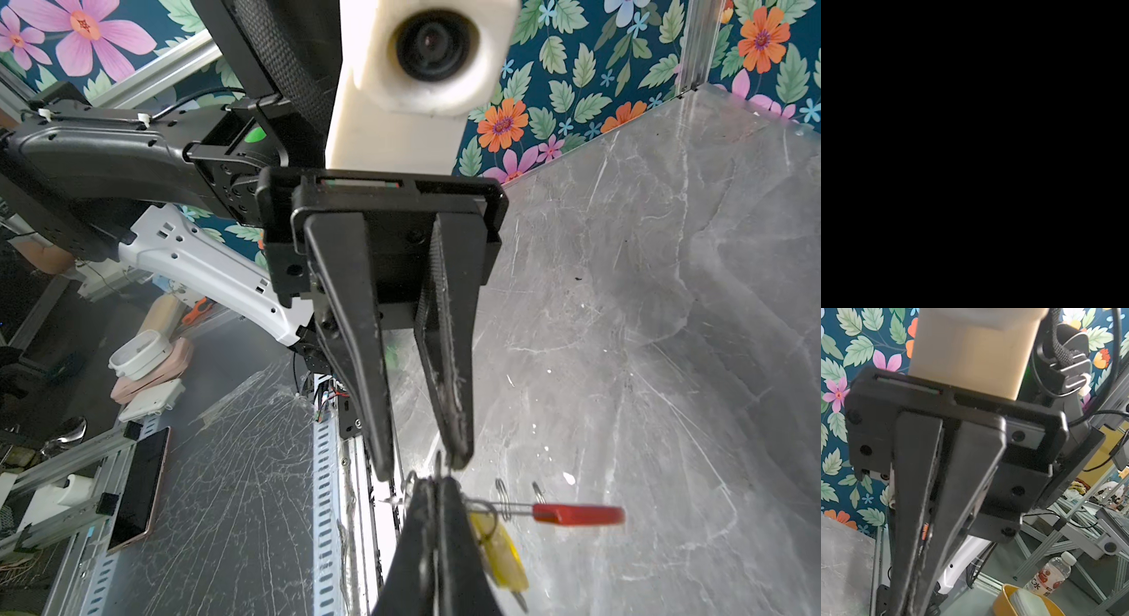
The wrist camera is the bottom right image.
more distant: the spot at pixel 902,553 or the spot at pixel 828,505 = The spot at pixel 828,505.
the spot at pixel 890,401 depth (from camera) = 0.128 meters.
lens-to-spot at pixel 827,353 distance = 0.604 meters.
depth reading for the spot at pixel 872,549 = 0.663 meters.
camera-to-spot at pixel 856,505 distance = 0.731 meters.
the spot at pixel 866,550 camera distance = 0.643 meters.
